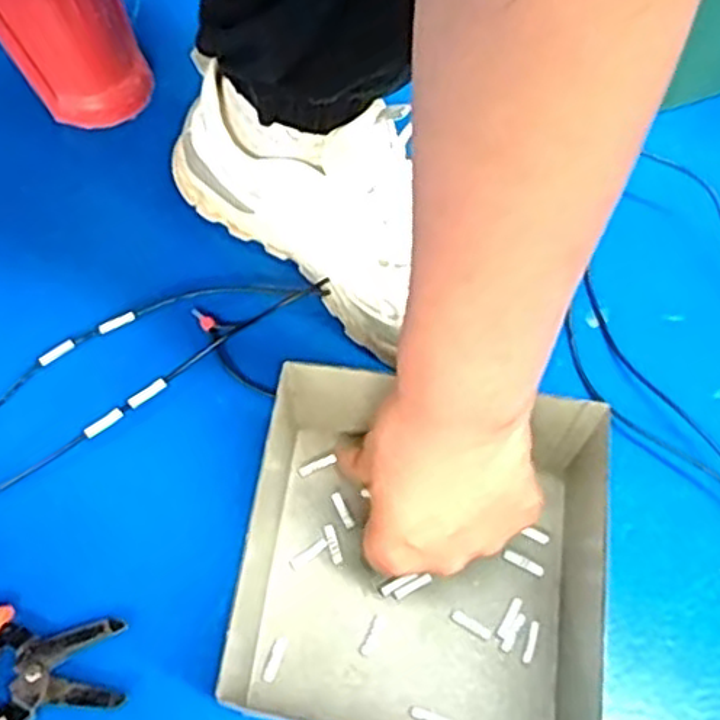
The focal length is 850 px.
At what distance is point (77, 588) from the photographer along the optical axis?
441 mm

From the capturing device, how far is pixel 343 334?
0.508 metres

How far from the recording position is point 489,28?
0.719ft

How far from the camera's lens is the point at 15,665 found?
1.374 ft

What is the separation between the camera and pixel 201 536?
45.6cm

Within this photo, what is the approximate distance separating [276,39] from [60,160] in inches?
10.93

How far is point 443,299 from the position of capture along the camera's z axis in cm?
29.6

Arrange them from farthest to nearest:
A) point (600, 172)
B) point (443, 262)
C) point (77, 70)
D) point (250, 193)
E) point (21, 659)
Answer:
1. point (77, 70)
2. point (250, 193)
3. point (21, 659)
4. point (443, 262)
5. point (600, 172)

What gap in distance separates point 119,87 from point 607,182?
0.404m

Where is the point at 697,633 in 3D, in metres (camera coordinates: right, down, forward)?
(0.170, 0.138, 0.434)

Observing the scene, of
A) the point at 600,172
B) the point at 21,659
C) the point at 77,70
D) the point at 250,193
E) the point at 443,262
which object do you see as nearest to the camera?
the point at 600,172

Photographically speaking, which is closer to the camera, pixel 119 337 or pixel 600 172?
pixel 600 172

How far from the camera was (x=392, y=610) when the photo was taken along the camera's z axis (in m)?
0.437

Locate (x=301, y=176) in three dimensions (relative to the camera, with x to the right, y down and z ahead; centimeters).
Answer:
(-3.0, -9.4, 43.5)

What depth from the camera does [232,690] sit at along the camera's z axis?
41.9 cm

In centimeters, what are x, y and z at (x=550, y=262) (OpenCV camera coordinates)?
(6.1, -3.1, 27.2)

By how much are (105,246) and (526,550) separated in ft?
1.040

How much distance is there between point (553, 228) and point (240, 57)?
7.49 inches

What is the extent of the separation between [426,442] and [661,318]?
0.229 m

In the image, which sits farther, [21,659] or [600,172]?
[21,659]

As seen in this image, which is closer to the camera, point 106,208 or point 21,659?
point 21,659

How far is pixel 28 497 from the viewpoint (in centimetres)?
46.3

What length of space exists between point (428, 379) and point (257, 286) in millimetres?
219
